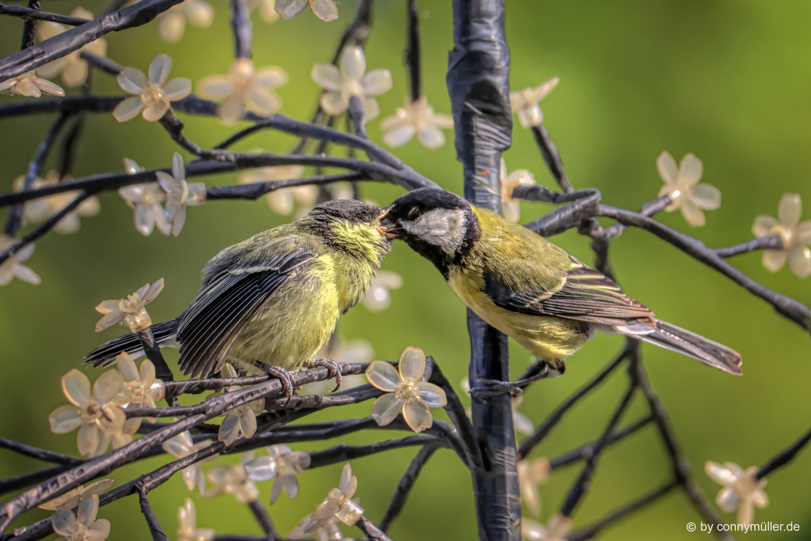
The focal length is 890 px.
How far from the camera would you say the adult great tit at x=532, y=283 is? ~31.1 cm
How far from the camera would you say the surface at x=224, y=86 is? ~26.6 cm
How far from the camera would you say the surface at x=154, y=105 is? ~24.2 cm
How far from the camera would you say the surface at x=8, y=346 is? ~39.7 cm
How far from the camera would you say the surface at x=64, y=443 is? ~38.3 cm
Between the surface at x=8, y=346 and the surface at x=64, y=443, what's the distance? ~5.3 cm
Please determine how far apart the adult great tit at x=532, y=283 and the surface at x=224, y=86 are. ~12.4 cm
